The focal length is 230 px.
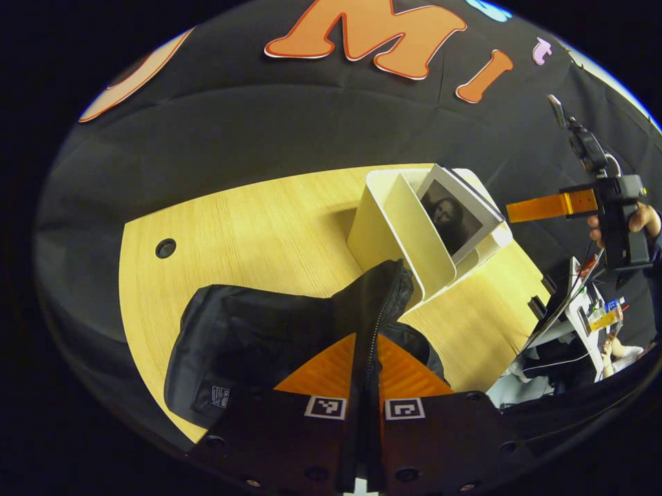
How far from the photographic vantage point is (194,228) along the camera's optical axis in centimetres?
46.5

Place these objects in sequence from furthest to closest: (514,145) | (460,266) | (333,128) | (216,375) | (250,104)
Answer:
(514,145), (333,128), (460,266), (250,104), (216,375)

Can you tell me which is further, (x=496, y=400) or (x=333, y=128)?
(x=496, y=400)

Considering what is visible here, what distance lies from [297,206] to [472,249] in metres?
0.420

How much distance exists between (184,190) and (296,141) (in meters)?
0.318

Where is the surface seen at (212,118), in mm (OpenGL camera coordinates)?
(-249, 287, -319)

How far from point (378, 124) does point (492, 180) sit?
0.928m

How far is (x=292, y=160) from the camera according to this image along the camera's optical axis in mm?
547

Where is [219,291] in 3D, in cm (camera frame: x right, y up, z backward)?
(-20.2, -8.4, -35.4)

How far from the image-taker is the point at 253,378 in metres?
0.266

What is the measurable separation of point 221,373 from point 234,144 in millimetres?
500

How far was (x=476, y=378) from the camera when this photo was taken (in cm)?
33.7

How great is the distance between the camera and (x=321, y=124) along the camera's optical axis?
0.455 meters

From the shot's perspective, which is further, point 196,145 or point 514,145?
point 514,145

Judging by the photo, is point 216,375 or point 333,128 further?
point 333,128

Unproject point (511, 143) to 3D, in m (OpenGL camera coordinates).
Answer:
(0.942, 0.673, -0.768)

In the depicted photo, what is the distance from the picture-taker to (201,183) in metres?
0.469

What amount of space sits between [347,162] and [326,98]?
28.1 centimetres

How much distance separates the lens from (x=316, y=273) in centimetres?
45.2

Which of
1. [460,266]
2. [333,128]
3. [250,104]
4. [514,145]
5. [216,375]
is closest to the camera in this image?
[216,375]

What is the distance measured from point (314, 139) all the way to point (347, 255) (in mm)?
345

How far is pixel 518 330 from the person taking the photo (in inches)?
16.68

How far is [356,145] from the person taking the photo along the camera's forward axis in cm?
57.9
